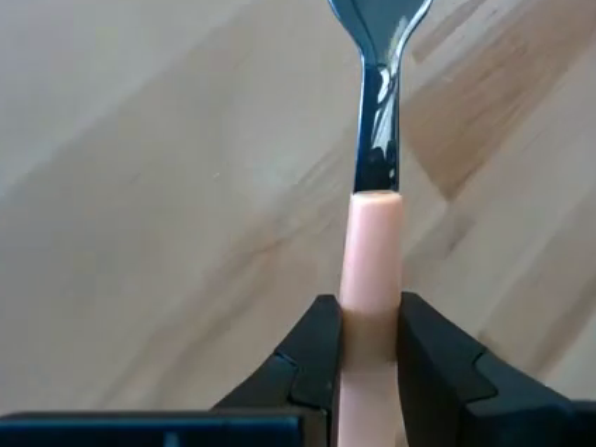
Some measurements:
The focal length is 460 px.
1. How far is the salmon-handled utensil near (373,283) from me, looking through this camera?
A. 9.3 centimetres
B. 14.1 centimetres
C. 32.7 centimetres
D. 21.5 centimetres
A
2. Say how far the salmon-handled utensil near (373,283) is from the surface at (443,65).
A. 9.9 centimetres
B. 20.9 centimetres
A
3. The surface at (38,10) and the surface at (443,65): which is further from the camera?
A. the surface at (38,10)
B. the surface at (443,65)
B
